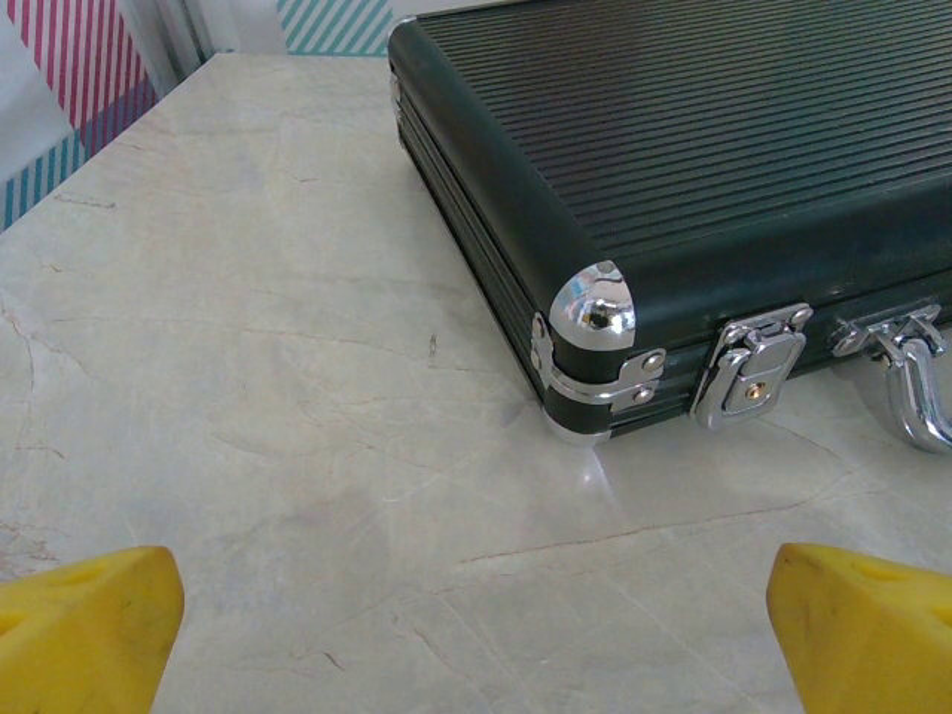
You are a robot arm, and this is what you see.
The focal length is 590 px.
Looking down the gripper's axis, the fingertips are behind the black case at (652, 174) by 104 mm.
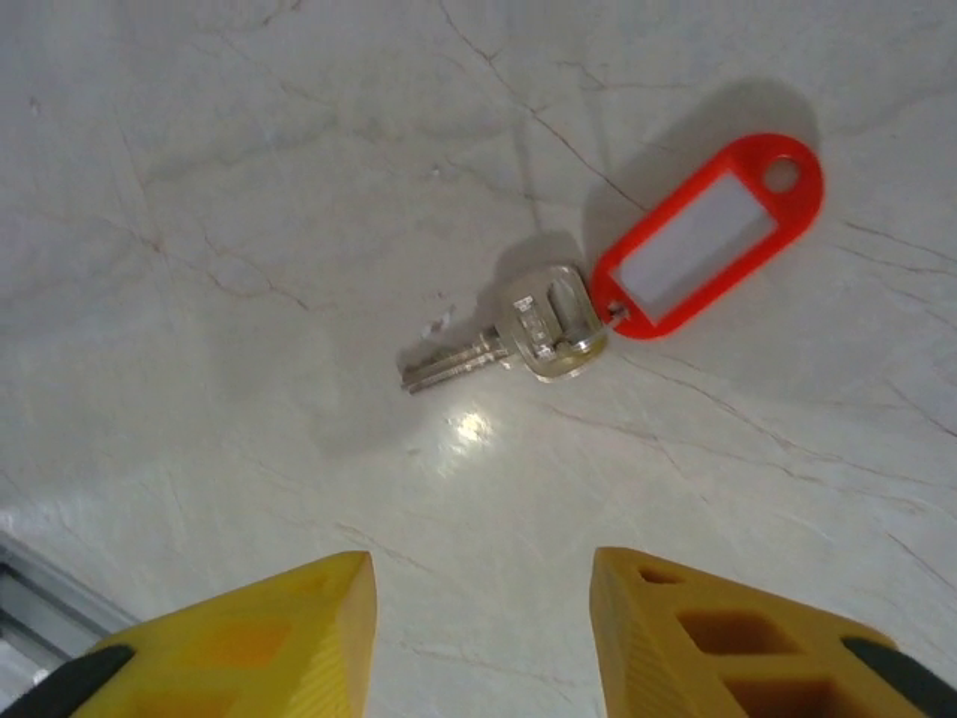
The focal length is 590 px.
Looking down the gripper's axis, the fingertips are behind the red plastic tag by 47 mm.
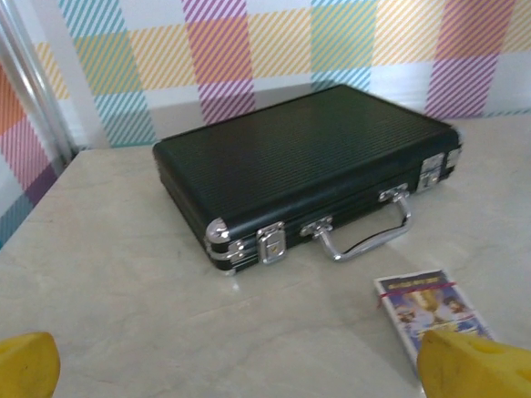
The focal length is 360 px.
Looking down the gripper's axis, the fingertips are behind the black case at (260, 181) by 258 mm.
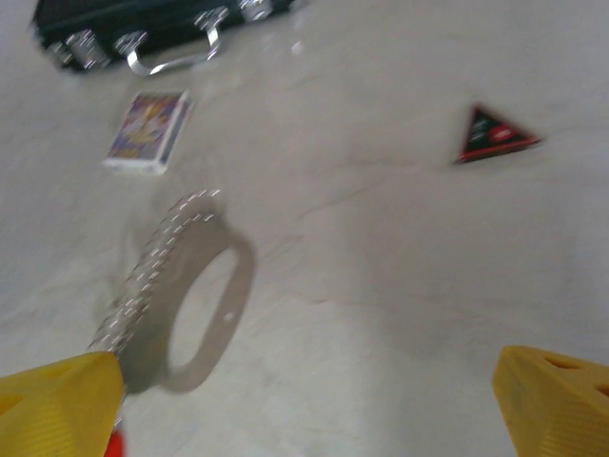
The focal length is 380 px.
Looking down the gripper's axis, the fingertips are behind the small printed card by 301 mm.
